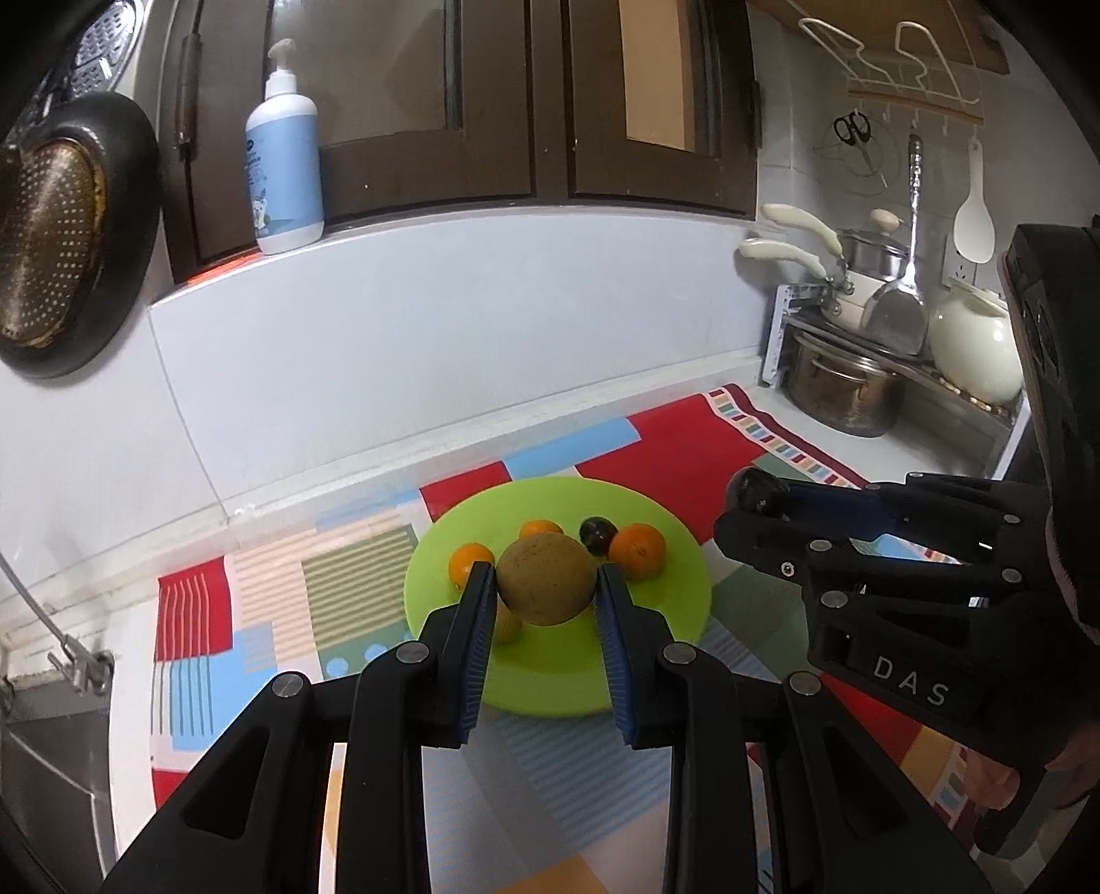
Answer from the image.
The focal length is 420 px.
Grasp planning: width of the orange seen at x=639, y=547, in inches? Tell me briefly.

The orange seen at x=639, y=547: about 1.6 inches.

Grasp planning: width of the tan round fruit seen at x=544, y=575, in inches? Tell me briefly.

The tan round fruit seen at x=544, y=575: about 1.0 inches.

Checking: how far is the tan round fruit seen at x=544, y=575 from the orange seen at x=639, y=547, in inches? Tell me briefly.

My estimate is 7.5 inches.

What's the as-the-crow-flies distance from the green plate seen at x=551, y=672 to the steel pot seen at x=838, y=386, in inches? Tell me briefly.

Just about 19.4 inches.

